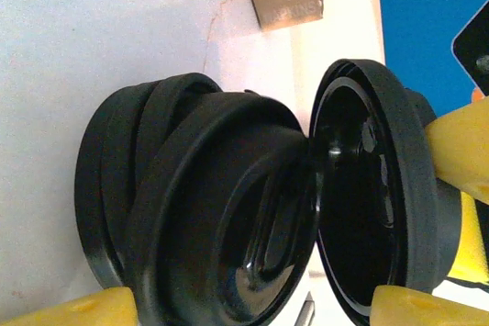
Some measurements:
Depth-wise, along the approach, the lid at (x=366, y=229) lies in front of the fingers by 4.6 centimeters.
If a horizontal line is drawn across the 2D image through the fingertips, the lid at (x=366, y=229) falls above it.
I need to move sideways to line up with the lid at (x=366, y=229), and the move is 4.4 centimeters right.
